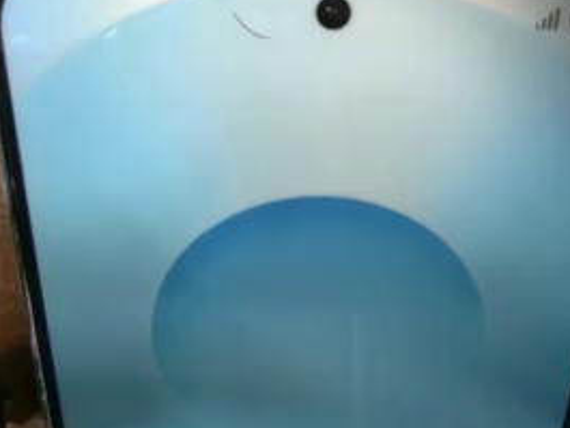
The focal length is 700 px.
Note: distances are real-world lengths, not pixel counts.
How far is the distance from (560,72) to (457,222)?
21 mm

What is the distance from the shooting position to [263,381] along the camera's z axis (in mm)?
93

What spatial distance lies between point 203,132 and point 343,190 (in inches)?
0.67

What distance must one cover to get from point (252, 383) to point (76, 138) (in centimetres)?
3.9

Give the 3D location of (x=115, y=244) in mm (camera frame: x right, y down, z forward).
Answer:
(-20, 3, 84)

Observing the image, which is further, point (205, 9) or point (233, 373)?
point (233, 373)

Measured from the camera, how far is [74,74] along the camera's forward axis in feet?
0.25

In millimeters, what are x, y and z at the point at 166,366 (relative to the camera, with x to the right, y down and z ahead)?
(-15, 19, 93)

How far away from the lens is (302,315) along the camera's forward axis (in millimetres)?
88

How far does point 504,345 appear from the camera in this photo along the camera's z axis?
93 mm

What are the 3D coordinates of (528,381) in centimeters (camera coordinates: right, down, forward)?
(3.4, 2.3, 9.6)

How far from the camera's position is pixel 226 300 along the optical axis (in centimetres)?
8.7

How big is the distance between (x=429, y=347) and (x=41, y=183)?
5.2cm

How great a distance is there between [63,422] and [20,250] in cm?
2.6

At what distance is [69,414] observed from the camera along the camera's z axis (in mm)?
98

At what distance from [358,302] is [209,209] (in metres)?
0.02

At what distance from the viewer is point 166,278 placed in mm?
86

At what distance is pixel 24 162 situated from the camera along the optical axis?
8.1 centimetres

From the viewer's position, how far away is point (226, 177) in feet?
0.26

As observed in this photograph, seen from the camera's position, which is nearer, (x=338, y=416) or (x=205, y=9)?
(x=205, y=9)
